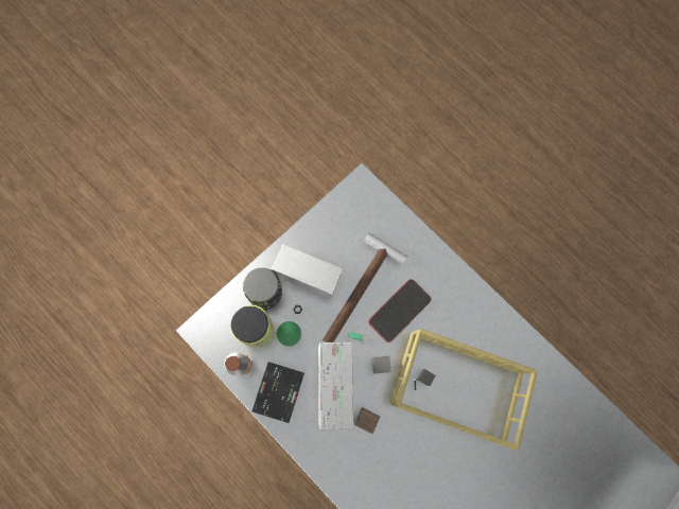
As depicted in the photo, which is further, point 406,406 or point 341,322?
point 341,322

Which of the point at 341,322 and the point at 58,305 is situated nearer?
the point at 341,322

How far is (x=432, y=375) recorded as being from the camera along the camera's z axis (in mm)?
1112

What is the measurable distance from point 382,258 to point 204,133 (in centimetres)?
120.1

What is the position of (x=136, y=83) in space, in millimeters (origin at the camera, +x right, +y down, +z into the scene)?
(-858, -724, 2066)

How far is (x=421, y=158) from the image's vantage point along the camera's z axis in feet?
6.78

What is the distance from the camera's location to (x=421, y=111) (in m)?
2.12

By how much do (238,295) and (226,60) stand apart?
136.5 cm

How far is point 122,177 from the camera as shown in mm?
1964

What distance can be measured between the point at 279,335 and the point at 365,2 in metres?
1.77

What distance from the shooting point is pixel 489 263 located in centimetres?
197.6

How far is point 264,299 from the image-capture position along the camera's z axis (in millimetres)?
1052

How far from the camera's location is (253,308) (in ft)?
3.32

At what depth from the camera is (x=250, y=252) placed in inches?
75.76

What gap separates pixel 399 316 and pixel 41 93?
5.967ft

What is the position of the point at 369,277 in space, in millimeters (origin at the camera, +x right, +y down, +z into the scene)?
(72, 54, 1160)

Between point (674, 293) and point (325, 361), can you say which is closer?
point (325, 361)

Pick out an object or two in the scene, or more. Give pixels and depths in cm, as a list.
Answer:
- block [381, 365]: 110.2 cm
- cube [367, 420]: 106.8 cm
- phone [399, 311]: 116.2 cm
- hammer [364, 282]: 115.6 cm
